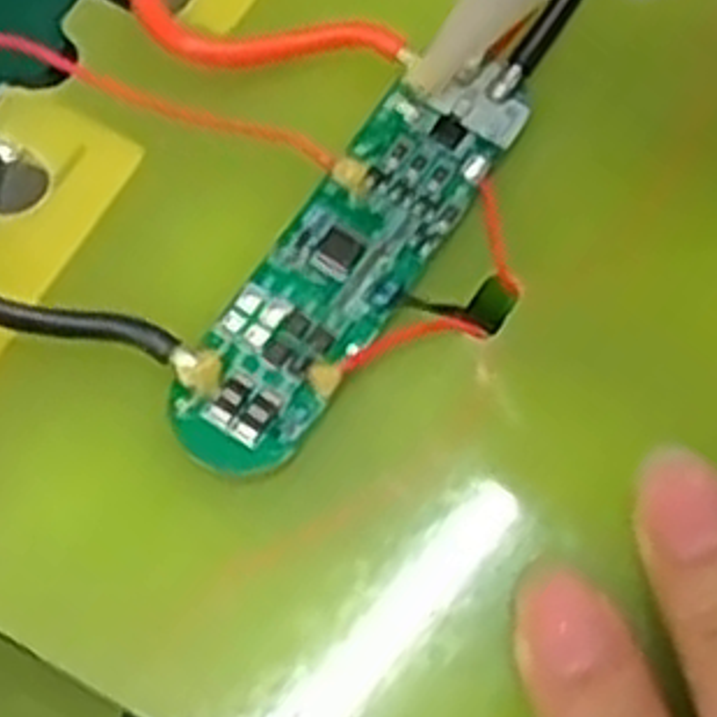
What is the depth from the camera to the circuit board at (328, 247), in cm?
19.0
